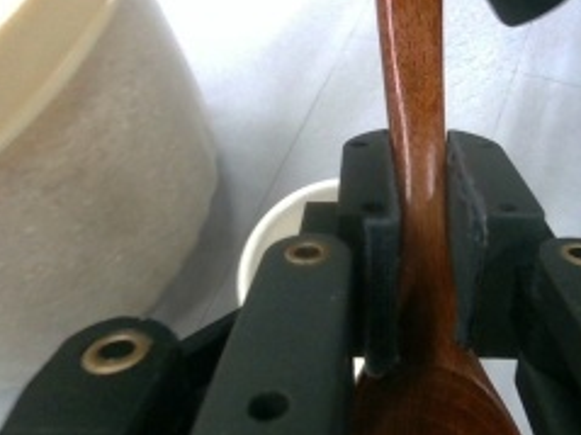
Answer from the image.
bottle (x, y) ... not found
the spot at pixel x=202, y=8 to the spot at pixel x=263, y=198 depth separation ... 7 centimeters
